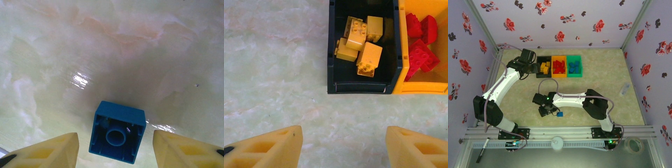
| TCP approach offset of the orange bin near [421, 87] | 164mm |
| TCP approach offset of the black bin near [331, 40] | 161mm |
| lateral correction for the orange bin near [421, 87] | 143mm right |
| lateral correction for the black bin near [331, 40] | 21mm left |
